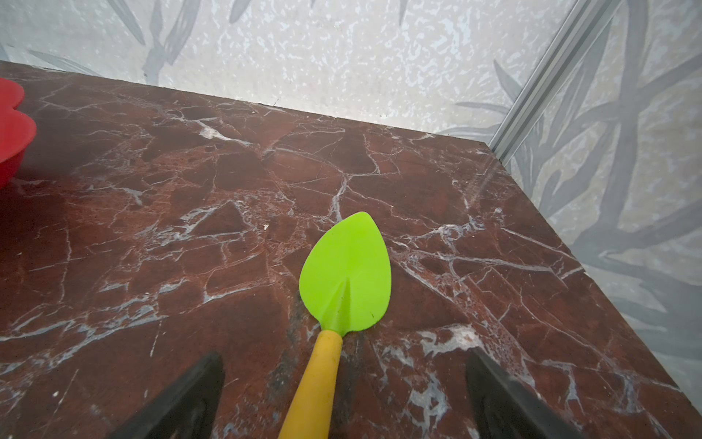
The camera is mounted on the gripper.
[INFO] the green trowel separation from fingertips (inches): 4.2
